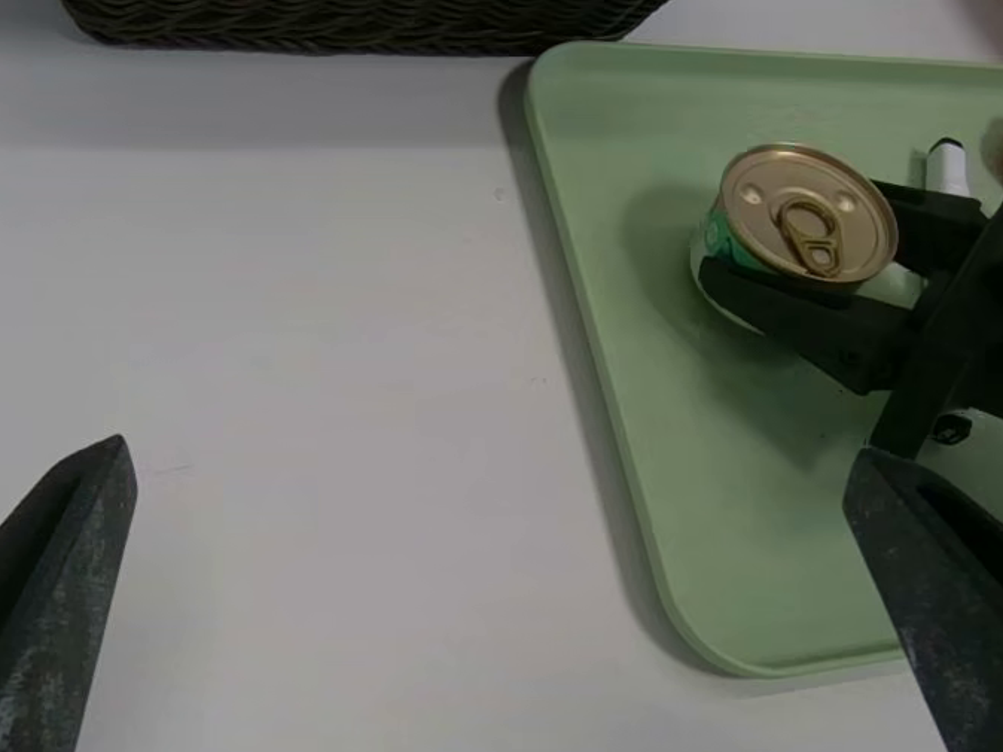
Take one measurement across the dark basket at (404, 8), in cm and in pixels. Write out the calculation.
Physical span ≈ 22.4 cm
Opposite edges: (67, 8), (655, 8)
Span in pixels = 655 - 67 = 588 px
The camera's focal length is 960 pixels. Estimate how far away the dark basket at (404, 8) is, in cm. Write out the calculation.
Distance from the camera = focal length * physical span / span in pixels = 960 * 22.4 / 588 = 36.6 cm
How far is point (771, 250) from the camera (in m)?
0.330
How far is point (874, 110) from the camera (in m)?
0.437
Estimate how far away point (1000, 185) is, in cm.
43.6
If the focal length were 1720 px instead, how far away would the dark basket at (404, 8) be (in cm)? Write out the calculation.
Distance from the camera = focal length * physical span / span in pixels = 1720 * 22.4 / 588 = 65.5 cm
